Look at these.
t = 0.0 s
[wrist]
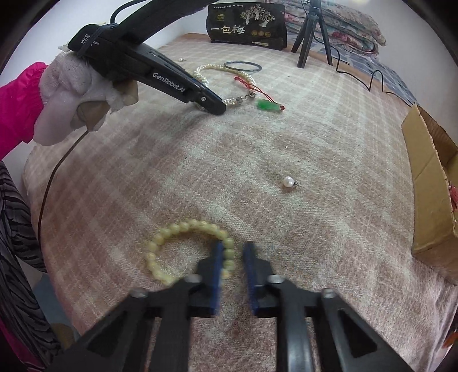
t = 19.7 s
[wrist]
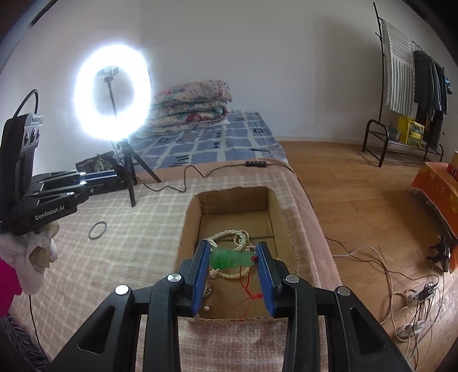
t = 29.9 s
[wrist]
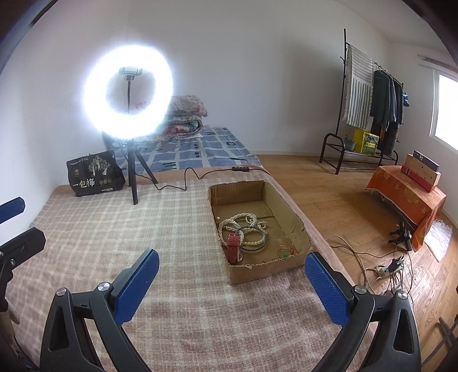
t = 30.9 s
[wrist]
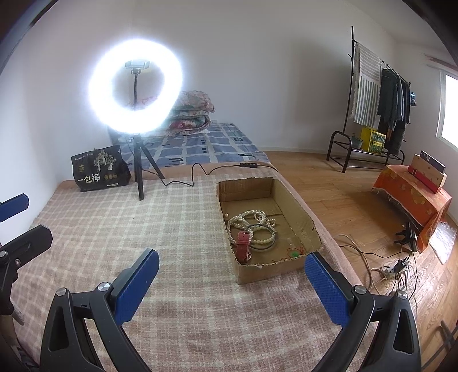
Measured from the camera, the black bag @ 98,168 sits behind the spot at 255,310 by 25.7 cm.
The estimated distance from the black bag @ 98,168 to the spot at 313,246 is 69.3 cm.
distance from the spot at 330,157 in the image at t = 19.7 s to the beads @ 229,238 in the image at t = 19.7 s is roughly 136.8 cm
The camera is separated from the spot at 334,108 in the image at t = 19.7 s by 137.1 cm.
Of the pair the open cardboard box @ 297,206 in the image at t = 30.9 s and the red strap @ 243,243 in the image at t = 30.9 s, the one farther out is the open cardboard box.
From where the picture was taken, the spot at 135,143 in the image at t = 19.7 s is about 107.9 cm away.
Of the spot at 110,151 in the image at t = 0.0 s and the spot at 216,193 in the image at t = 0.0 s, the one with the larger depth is the spot at 110,151 in the image at t = 0.0 s.
